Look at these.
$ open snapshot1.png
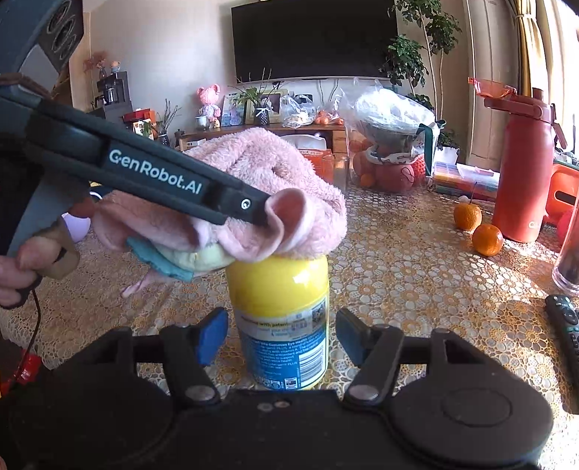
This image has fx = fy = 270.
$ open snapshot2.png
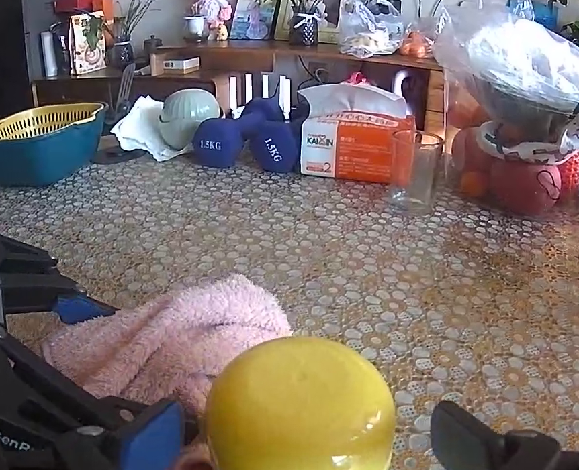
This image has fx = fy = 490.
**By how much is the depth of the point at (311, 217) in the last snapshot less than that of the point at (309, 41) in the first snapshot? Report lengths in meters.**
1.073m

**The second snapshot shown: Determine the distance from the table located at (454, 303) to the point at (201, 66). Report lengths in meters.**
1.960m

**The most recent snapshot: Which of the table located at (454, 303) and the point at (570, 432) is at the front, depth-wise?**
the point at (570, 432)

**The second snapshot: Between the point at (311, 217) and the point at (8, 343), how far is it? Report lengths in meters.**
0.359m

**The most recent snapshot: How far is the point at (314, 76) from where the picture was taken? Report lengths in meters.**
2.087m

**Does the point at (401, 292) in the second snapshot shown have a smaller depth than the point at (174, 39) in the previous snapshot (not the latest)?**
yes

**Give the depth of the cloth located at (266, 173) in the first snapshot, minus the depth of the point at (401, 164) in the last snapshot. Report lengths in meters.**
-0.364m

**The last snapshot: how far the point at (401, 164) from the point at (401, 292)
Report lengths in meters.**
0.178m

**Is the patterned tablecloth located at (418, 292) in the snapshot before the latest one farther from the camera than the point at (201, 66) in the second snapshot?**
no

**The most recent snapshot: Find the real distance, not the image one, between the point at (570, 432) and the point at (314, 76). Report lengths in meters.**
2.007m

